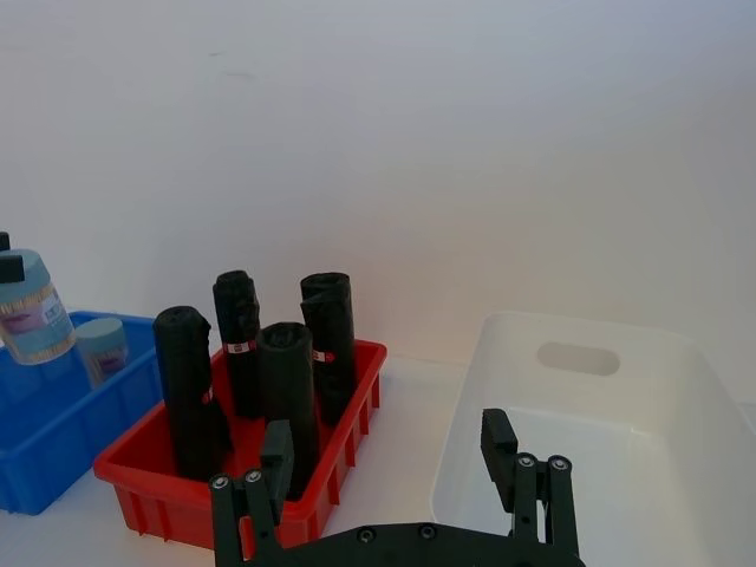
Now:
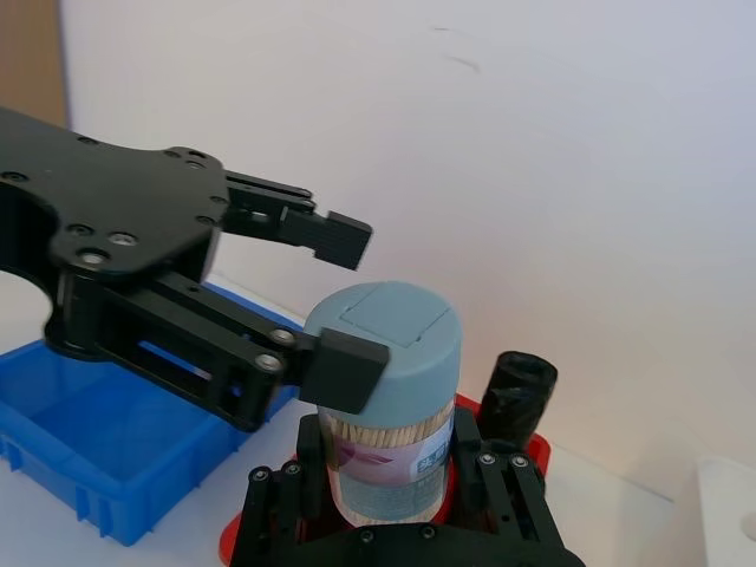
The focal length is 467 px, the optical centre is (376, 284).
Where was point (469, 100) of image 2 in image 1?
[255, 104]
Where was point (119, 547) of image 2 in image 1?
[28, 517]
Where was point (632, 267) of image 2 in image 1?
[412, 194]
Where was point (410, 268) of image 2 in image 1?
[261, 252]
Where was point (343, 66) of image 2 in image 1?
[155, 105]
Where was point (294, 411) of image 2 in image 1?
hidden
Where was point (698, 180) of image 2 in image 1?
[427, 114]
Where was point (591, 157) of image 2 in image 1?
[353, 120]
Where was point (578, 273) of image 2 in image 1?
[379, 212]
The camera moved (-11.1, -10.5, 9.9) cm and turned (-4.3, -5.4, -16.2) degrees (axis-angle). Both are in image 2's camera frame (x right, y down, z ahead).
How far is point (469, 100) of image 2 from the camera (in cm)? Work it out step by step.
In image 1: (255, 104)
Lens distortion: small
Corrected for the turn = (255, 104) rotated by (4.3, 5.4, 16.2) degrees = (358, 45)
Shift in x = 358 − 469 = -111 px
Pixels from centre = 358 − 376 = -18 px
Depth = (focal length × move right − pixels from centre × move ahead) ÷ shift = (467 × (-11.1) − (-18) × 9.9) ÷ (-111) = (-5183.7 − (-178.2)) ÷ (-111) = -5005.5 ÷ (-111) = 45.1 cm
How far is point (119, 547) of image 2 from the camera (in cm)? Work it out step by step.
In image 1: (28, 517)
Lens distortion: small
Corrected for the turn = (28, 517) rotated by (4.3, 5.4, 16.2) degrees = (59, 372)
Shift in y = 372 − 547 = -175 px
Pixels from centre = 372 − 284 = 88 px
Depth = (focal length × move down − pixels from centre × move ahead) ÷ shift = (467 × (-10.5) − 88 × 9.9) ÷ (-175) = (-4903.5 − 871.2) ÷ (-175) = -5774.7 ÷ (-175) = 33.0 cm
